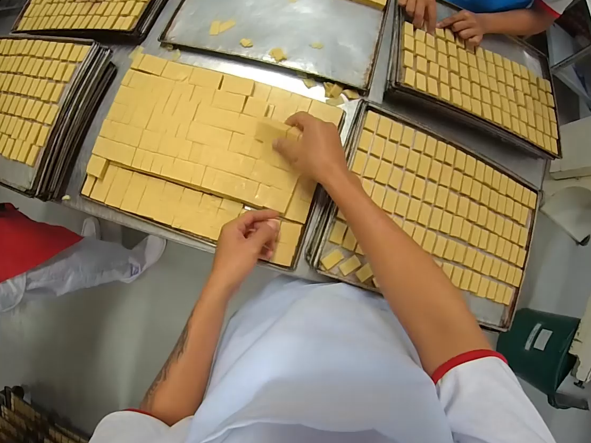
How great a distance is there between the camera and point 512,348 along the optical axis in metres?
1.285

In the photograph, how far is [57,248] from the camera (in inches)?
27.94

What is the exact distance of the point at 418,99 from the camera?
1.904ft

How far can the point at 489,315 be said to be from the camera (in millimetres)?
556

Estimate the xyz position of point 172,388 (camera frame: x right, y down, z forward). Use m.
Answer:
(-0.156, 0.212, 0.357)

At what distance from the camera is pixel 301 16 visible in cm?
59.9

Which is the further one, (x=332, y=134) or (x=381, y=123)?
(x=381, y=123)

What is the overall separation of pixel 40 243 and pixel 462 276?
0.966 metres

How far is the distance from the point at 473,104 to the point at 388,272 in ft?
1.389

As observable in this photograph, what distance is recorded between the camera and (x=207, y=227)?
1.817 ft

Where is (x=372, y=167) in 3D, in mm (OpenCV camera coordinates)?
(135, -95, 558)

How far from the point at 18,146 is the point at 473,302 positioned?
91.3cm

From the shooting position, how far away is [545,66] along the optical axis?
0.589 meters

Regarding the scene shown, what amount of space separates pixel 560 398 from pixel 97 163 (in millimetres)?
1719

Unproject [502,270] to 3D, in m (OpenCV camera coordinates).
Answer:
(0.420, 0.093, 0.560)

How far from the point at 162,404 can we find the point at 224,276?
19.2 cm

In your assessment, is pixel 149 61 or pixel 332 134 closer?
pixel 332 134

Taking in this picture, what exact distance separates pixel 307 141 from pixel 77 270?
0.761m

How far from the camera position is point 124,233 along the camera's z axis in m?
1.335

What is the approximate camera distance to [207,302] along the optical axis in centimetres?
41.6
